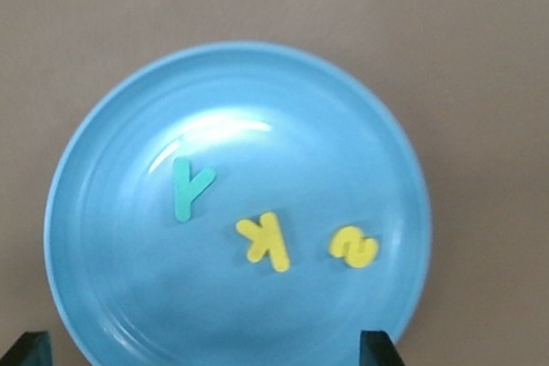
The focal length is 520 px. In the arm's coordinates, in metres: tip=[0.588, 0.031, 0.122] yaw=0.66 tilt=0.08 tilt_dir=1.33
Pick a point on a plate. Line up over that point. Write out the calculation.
Plate: at (101, 328)
Going straight down, the gripper lands at: (208, 252)
Error right in the picture ≈ -0.055 m
Error up in the picture ≈ -0.035 m
Picture right, in the arm's axes = (cos(yaw), sin(yaw)) = (cos(0.66), sin(0.66)) = (0.790, 0.613)
Picture up, in the arm's axes = (-sin(yaw), cos(yaw)) = (-0.613, 0.790)
Move = error right × picture right + error up × picture up = -0.055 × (0.790, 0.613) + (-0.035) × (-0.613, 0.790) = (-0.022, -0.061) m
Goal = tip + move = (0.588, 0.031) + (-0.022, -0.061) = (0.566, -0.030) m
Length of the move = √((-0.022)² + (-0.061)²) = 0.065 m
Already lined up (within 0.02 m)? 0.065 ≥ 0.02, so no
